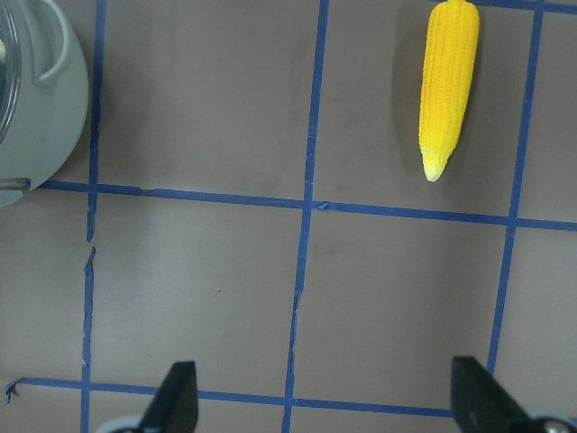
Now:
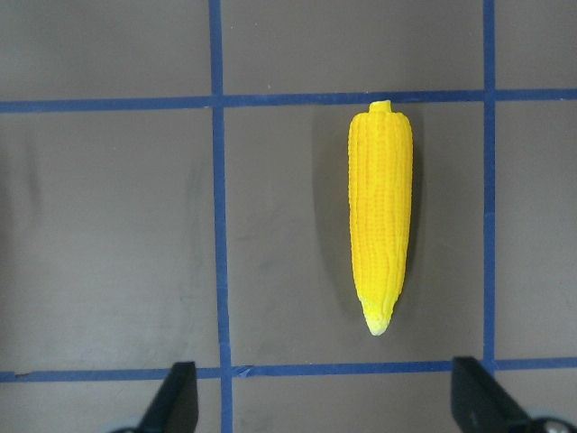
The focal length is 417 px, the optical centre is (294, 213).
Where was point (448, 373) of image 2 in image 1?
[480, 224]
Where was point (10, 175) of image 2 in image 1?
[157, 28]
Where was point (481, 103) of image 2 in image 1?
[532, 11]
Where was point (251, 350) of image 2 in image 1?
[329, 189]
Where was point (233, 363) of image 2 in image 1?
[313, 198]
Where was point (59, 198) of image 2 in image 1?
[193, 51]
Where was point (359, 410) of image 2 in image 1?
[407, 247]
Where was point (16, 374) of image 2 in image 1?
[142, 189]
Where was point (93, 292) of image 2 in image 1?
[211, 130]
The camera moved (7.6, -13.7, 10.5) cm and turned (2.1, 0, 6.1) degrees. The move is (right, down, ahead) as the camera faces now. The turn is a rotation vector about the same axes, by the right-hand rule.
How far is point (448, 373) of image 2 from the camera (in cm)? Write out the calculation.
Same point in image 1: (480, 224)
Lens distortion: small
Without the rotation = (480, 224) rotated by (-2.1, 0, -6.1) degrees = (481, 219)
Parallax in y = 219 - 373 = -154 px
Pixels from centre = 219 - 213 = 6 px
Depth = (focal length · move down - pixels from centre · move ahead) / parallax = (417 · (-13.7) - 6 · 10.5) / (-154) = (-5712.9 - 63) / (-154) = -5775.9 / (-154) = 37.5 cm
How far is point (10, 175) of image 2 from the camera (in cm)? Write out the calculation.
Same point in image 1: (157, 28)
Lens distortion: small
Without the rotation = (157, 28) rotated by (-2.1, 0, -6.1) degrees = (141, 61)
Parallax in x = 141 - 10 = 131 px
Pixels from centre = 141 - 294 = -153 px
Depth = (focal length · move right - pixels from centre · move ahead) / parallax = (417 · 7.6 - (-153) · 10.5) / 131 = (3169.2 - (-1606.5)) / 131 = 4775.7 / 131 = 36.5 cm
